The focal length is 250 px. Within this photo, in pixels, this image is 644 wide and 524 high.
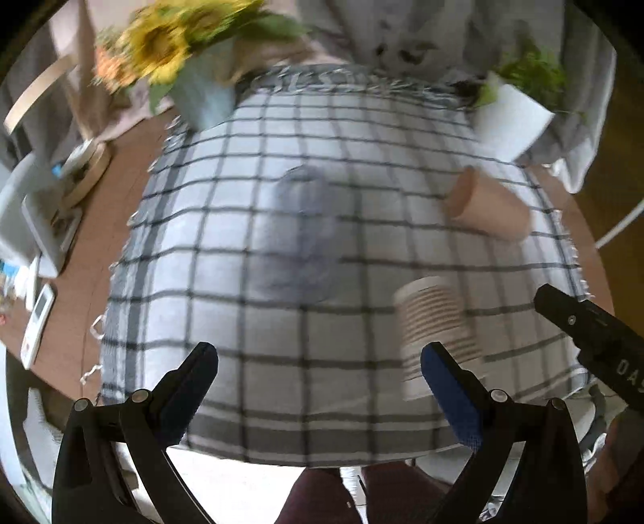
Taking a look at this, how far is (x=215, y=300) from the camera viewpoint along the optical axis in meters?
0.232

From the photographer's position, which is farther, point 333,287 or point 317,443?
point 333,287

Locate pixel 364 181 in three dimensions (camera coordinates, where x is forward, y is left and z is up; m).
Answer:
(0.295, -0.057, 0.117)

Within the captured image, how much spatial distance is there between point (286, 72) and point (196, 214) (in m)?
0.355

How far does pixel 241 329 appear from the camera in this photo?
22.2cm

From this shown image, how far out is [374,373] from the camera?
0.680 ft

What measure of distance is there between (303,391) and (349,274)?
121mm

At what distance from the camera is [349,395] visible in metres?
0.199

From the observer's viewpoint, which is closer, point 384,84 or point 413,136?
point 413,136

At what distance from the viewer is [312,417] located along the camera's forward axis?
191mm

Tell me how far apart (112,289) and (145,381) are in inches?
5.07

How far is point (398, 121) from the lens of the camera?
1.179ft

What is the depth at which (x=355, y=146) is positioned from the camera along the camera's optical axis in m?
0.323

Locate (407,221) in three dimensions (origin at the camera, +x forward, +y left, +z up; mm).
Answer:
(272, -103, 61)

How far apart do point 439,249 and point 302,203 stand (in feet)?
0.546

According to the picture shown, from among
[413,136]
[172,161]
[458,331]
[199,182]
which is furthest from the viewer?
[413,136]

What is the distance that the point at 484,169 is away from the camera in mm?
322

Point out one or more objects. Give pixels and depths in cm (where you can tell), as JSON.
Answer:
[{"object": "remote", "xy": [38, 323]}, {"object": "blurred clear bluish cup", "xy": [302, 226]}, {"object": "checked cloth", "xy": [282, 141], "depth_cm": 32.8}, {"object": "tan cup", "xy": [486, 206], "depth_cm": 21.9}]
